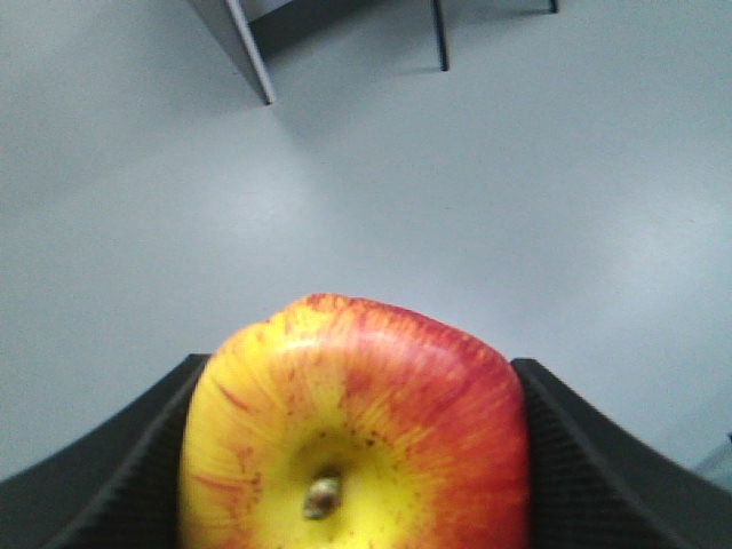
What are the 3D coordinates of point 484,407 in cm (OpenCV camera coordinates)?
(2.0, 2.6, 9.7)

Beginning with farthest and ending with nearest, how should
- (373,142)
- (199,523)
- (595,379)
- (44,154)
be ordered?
1. (44,154)
2. (373,142)
3. (595,379)
4. (199,523)

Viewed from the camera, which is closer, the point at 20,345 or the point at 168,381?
the point at 168,381

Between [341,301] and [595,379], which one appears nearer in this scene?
[341,301]

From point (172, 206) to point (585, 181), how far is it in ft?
3.306

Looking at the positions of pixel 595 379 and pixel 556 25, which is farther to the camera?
pixel 556 25

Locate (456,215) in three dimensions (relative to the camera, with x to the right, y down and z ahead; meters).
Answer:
(0.209, -0.089, 1.318)

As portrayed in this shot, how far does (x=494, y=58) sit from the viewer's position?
60.03 inches

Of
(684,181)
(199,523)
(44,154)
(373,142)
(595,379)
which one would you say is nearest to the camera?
(199,523)

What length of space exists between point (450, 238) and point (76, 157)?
1.040 meters

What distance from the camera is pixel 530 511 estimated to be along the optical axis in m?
0.100

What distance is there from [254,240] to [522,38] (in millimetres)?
906

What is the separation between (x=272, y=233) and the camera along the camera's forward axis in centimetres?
136.6

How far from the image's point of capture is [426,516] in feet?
0.303

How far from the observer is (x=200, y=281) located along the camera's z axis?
1.332 meters

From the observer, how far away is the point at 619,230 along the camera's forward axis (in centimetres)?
124.5

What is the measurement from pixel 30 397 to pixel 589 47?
5.250ft

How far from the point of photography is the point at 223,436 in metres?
0.094

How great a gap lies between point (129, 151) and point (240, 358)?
5.214 ft

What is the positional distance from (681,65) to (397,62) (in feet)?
2.359

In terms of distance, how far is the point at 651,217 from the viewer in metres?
1.250

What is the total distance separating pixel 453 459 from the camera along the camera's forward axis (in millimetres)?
92

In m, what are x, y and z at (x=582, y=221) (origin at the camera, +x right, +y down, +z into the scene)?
(0.480, -0.072, 1.266)
